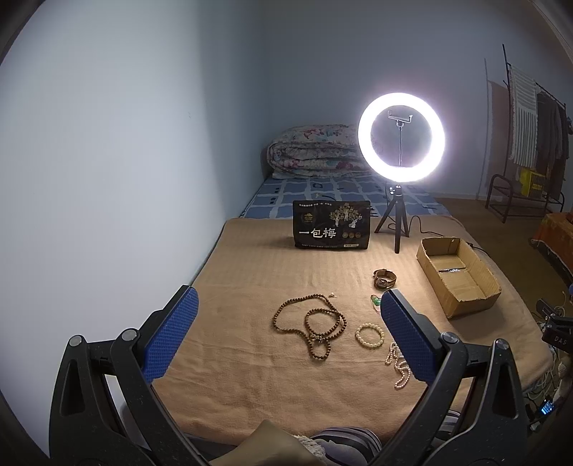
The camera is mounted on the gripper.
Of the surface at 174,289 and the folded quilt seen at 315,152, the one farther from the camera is the folded quilt seen at 315,152.
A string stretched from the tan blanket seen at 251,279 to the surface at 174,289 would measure 21.1 centimeters.
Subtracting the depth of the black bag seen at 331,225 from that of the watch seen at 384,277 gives -12.4 centimeters.
